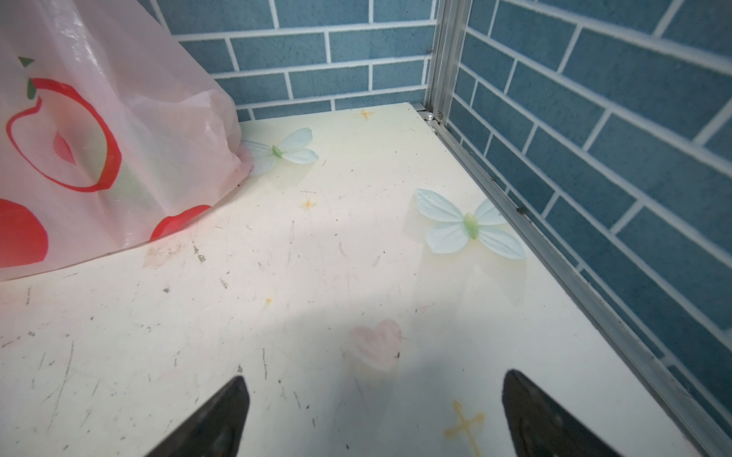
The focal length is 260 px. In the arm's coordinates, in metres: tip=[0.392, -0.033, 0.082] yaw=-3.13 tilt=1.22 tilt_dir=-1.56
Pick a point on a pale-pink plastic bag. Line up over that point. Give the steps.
Pale-pink plastic bag: pixel (120, 137)
Spot straight below the gripper: (370, 424)
Error right in the picture ≈ -0.173 m
Error up in the picture ≈ 0.148 m
Picture right, in the arm's axes = (cos(yaw), sin(yaw)) = (cos(-3.13), sin(-3.13)) = (-1.000, -0.012)
Picture up, in the arm's axes = (-sin(yaw), cos(yaw)) = (0.012, -1.000)
Move = error right × picture right + error up × picture up = -0.173 × (-1.000, -0.012) + 0.148 × (0.012, -1.000) = (0.175, -0.146) m
Goal = tip + move = (0.392, -0.033) + (0.175, -0.146) = (0.567, -0.179) m
Distance to move = √(0.175² + (-0.146)²) = 0.228 m
Already lined up (within 0.02 m)? 0.228 ≥ 0.02, so no
